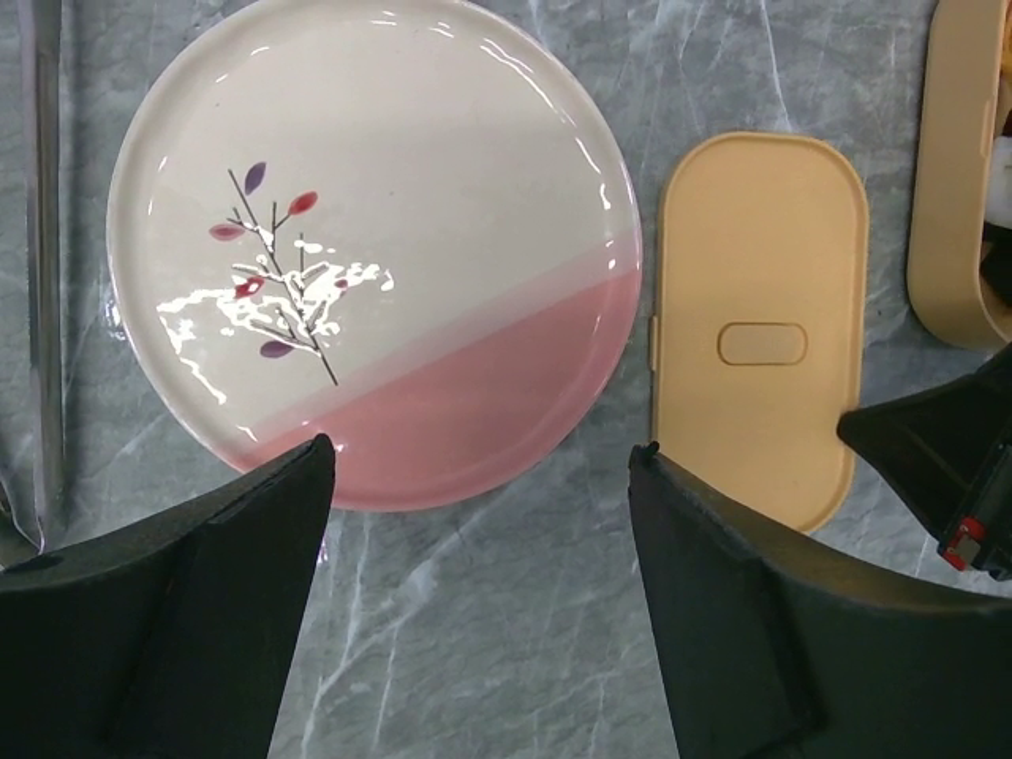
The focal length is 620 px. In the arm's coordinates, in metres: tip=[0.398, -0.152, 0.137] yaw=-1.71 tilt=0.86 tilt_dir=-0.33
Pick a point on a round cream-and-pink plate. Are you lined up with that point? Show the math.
Round cream-and-pink plate: at (377, 245)
Where the gripper would land if lowered straight down: (433, 414)
Offset right in the picture ≈ -0.024 m
Offset up in the picture ≈ 0.069 m
Picture right, in the arm's axes = (cos(yaw), sin(yaw)) = (cos(-1.71), sin(-1.71)) = (-0.139, -0.990)
Picture up, in the arm's axes = (-sin(yaw), cos(yaw)) = (0.990, -0.139)
Move = offset right · picture right + offset up · picture up = -0.024 · (-0.139, -0.990) + 0.069 · (0.990, -0.139) = (0.072, 0.014) m
Goal = tip + move = (0.398, -0.152) + (0.072, 0.014) = (0.470, -0.138) m
Length of the move = √(0.072² + 0.014²) = 0.073 m
Lined up (within 0.02 m)? 0.073 ≥ 0.02, so no
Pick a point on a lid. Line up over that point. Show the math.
Lid: at (764, 212)
Where the gripper would land if lowered straight down: (433, 414)
Offset right in the picture ≈ 0.151 m
Offset up in the picture ≈ 0.092 m
Picture right, in the arm's axes = (cos(yaw), sin(yaw)) = (cos(-1.71), sin(-1.71)) = (-0.139, -0.990)
Picture up, in the arm's axes = (-sin(yaw), cos(yaw)) = (0.990, -0.139)
Move = offset right · picture right + offset up · picture up = 0.151 · (-0.139, -0.990) + 0.092 · (0.990, -0.139) = (0.070, -0.162) m
Goal = tip + move = (0.398, -0.152) + (0.070, -0.162) = (0.468, -0.314) m
Length of the move = √(0.070² + (-0.162)²) = 0.176 m
Already lined up (within 0.02 m)? 0.176 ≥ 0.02, so no
